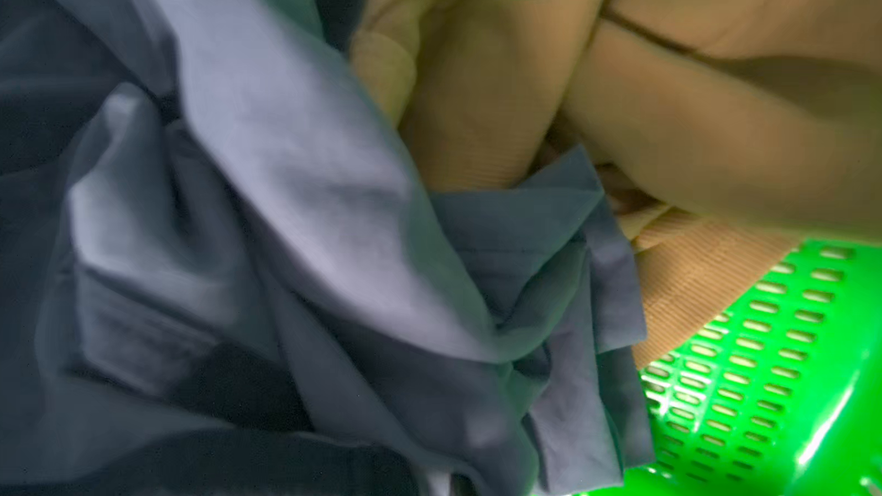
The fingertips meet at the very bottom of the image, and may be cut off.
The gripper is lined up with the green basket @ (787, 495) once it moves 5.2 in to the right and 1.4 in down.
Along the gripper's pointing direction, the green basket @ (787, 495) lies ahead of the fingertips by 1.0 in.
